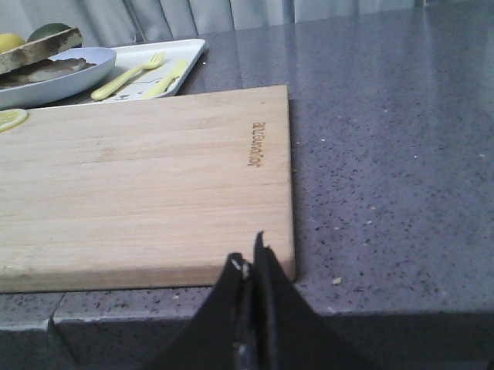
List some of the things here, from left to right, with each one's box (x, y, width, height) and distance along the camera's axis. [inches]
1. wooden cutting board: [0, 86, 294, 206], 9.5 in
2. white bowl: [0, 47, 116, 62], 16.4 in
3. bread slice: [0, 28, 83, 47], 16.7 in
4. green avocado: [27, 23, 44, 19], 23.0 in
5. white tray: [51, 39, 154, 67], 23.8 in
6. yellow fork: [91, 52, 73, 48], 21.9 in
7. yellow knife: [142, 59, 46, 39], 20.5 in

